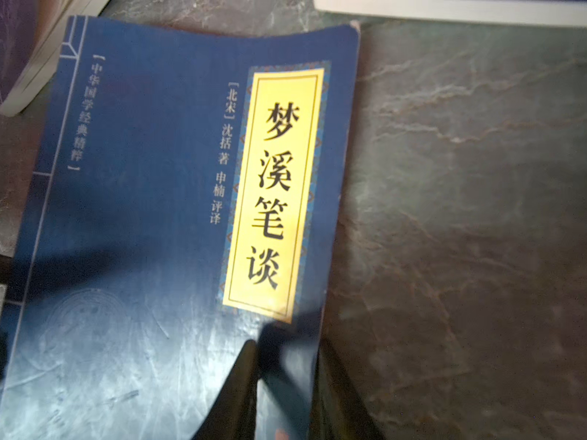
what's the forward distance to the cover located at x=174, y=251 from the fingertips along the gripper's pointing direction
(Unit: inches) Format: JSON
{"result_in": 1.2}
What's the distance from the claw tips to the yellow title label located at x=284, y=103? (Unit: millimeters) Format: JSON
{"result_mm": 94}
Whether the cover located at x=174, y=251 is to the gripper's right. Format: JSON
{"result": false}
